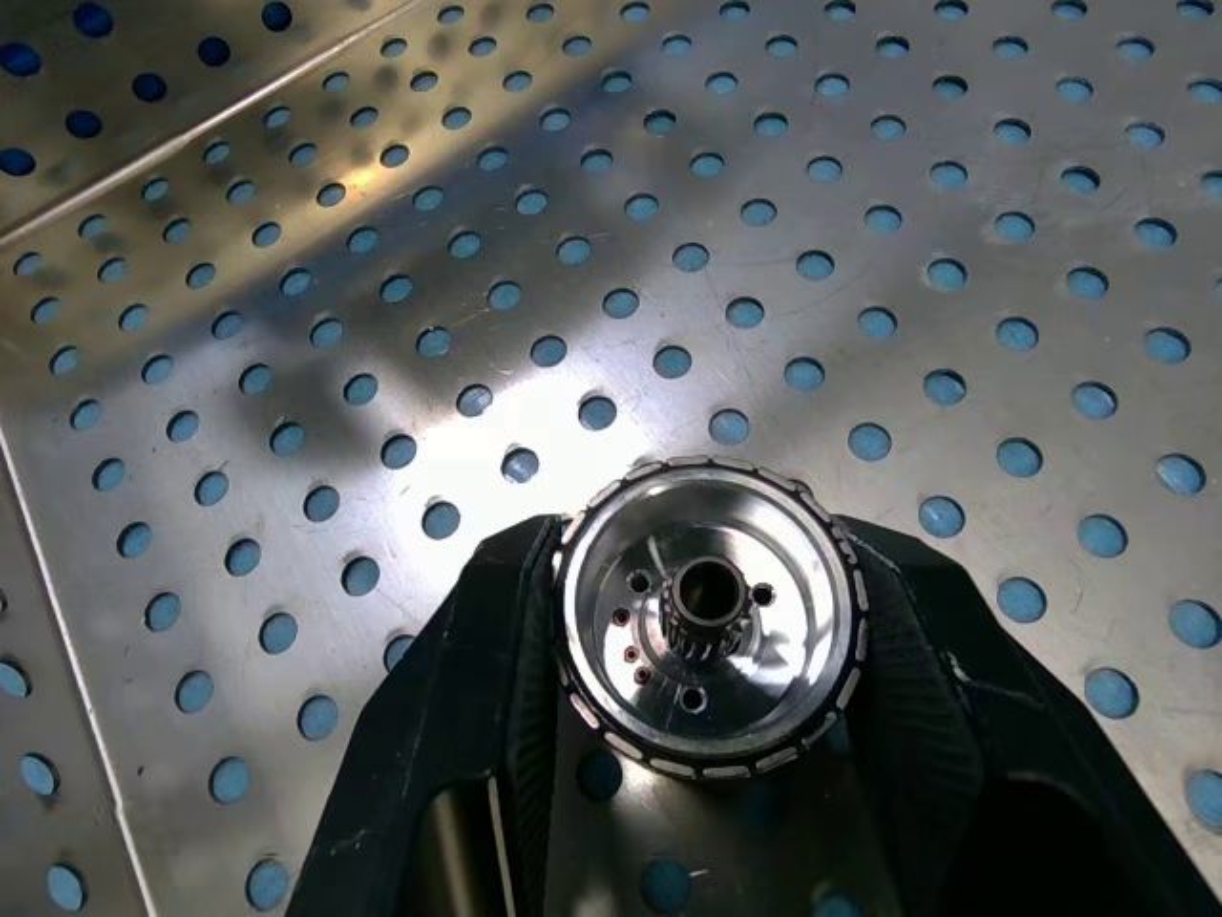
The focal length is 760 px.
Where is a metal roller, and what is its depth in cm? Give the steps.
Pixel: (705, 619)
Edge pixels: (712, 459), (712, 776)
Size in pixels = 776 - 459 = 317 px
Actual size ≈ 3.5 cm
Depth = focal length * actual size / size in pixels = 760 * 3.5 / 317 = 8.4 cm
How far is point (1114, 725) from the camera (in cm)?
9.4
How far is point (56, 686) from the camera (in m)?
0.113
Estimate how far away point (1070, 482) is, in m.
0.106
